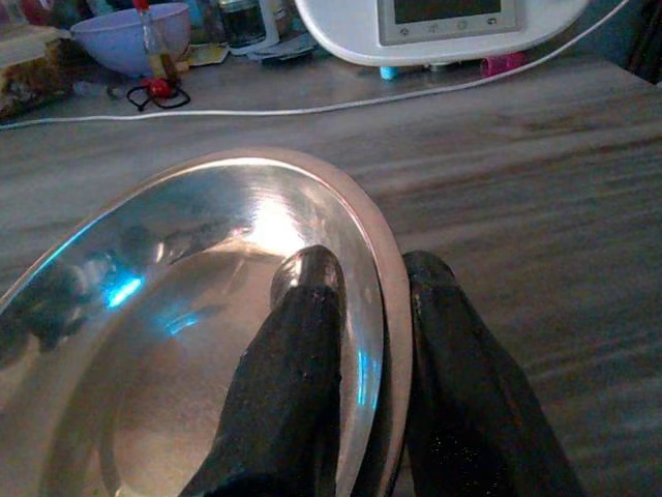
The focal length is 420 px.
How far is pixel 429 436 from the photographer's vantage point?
66mm

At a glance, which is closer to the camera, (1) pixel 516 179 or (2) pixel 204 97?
(1) pixel 516 179

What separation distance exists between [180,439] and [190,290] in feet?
0.184

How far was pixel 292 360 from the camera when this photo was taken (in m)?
0.065

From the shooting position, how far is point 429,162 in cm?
23.0

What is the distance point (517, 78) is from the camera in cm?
30.8

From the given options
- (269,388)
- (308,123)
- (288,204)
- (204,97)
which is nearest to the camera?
(269,388)

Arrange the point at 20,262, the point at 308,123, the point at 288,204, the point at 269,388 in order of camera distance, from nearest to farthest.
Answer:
the point at 269,388 → the point at 288,204 → the point at 20,262 → the point at 308,123

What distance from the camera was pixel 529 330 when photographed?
137 millimetres

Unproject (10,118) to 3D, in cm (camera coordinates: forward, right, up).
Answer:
(41.5, -32.1, 12.3)

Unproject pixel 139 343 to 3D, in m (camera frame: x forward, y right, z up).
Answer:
(0.154, -0.072, -0.037)

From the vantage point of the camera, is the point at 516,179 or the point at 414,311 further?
the point at 516,179

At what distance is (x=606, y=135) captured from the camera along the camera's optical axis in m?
0.227

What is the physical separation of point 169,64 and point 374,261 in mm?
428

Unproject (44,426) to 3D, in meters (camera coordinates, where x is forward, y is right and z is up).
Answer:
(0.138, -0.096, -0.061)

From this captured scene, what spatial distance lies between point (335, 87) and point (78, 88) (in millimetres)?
300

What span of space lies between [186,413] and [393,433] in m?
0.084

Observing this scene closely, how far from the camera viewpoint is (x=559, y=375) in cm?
12.5

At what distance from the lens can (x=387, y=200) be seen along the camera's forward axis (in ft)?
0.667

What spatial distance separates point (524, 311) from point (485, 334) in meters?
0.085

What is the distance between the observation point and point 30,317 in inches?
6.01

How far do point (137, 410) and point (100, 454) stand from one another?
1.5cm

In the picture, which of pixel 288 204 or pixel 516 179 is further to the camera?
pixel 516 179
